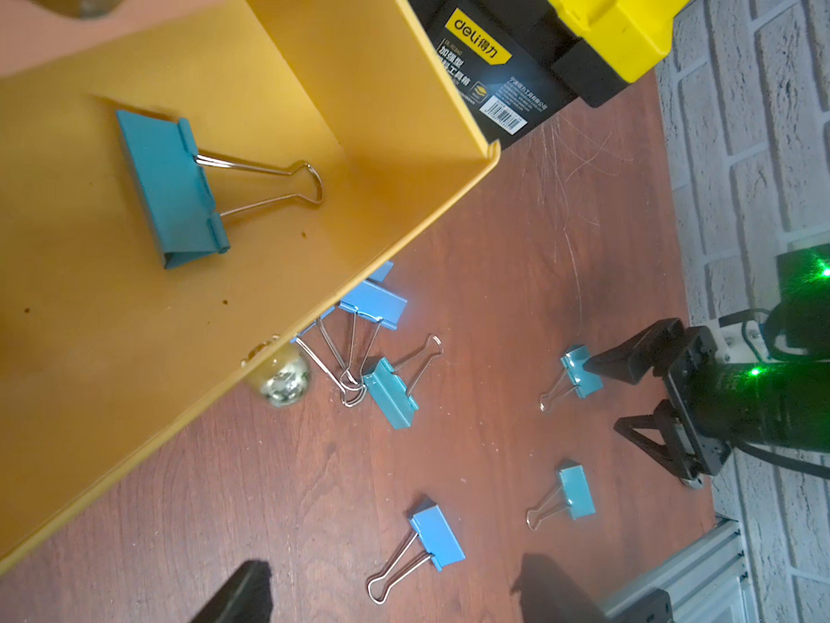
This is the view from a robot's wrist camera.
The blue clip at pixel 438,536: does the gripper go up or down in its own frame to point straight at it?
Down.
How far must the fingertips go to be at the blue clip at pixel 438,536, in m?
0.238m.
